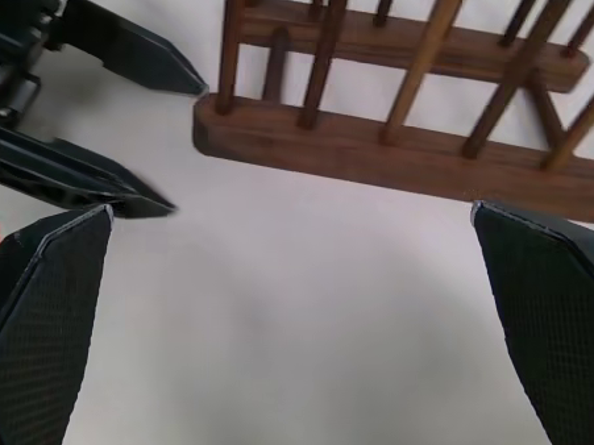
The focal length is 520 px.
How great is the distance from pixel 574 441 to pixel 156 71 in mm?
227

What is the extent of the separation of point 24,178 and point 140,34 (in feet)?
0.301

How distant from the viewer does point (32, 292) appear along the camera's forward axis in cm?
6.6

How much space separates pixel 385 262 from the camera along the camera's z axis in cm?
21.5

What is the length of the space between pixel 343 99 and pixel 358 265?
107 millimetres

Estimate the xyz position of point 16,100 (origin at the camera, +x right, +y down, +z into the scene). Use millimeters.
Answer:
(-107, -47, 188)

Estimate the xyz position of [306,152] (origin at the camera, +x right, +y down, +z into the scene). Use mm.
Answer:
(4, -31, 231)

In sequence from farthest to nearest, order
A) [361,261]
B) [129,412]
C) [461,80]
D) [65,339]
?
1. [461,80]
2. [361,261]
3. [129,412]
4. [65,339]

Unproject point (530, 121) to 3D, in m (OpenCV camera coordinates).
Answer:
(0.125, -0.055, 0.291)

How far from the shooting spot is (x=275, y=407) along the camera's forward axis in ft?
0.570

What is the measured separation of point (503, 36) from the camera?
1.041 feet

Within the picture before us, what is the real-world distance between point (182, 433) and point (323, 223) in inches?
3.96

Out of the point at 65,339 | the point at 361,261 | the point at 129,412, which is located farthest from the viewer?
the point at 361,261

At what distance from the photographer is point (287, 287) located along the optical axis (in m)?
0.201

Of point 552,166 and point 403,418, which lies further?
point 552,166

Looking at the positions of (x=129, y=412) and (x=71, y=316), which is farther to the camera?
(x=129, y=412)

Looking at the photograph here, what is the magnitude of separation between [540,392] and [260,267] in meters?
0.130

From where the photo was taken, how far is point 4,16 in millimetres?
180

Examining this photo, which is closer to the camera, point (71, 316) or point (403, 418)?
point (71, 316)

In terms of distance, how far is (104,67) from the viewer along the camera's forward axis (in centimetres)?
24.6

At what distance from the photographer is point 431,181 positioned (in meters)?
0.240

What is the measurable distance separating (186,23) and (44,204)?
0.502 feet

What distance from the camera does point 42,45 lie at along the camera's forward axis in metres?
0.217
